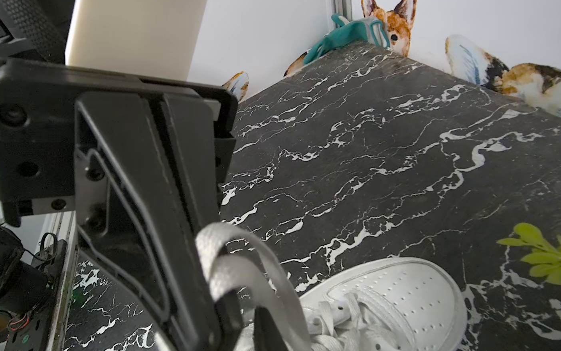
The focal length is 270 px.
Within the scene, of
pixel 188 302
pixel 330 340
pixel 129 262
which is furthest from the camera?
pixel 330 340

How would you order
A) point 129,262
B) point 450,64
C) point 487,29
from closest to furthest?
1. point 129,262
2. point 487,29
3. point 450,64

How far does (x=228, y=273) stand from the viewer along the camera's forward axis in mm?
65

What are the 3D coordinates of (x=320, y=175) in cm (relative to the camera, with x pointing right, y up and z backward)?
(5.6, 0.1, -42.7)

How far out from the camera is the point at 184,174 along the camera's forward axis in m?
0.080

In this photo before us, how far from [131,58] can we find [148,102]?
0.026 metres

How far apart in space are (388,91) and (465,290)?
32.4 cm

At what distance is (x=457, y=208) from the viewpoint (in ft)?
1.156

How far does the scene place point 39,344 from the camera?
33.2 cm

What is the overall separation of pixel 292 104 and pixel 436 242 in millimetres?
345

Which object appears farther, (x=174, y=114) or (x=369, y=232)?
(x=369, y=232)

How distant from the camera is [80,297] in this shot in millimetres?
378

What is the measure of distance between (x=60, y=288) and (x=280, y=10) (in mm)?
690

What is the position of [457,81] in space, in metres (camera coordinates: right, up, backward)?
(0.273, 0.141, -0.486)

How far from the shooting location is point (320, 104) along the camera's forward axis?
0.540m

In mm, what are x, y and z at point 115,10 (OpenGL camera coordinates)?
(-57, 54, -83)

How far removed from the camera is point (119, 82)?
8.8cm

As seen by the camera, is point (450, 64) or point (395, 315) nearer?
point (395, 315)

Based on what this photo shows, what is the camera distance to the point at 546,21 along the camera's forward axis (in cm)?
39.2

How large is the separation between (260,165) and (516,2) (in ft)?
1.283

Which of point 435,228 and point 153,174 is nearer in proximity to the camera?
point 153,174

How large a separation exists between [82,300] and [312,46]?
28.03 inches

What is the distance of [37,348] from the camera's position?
1.075 ft
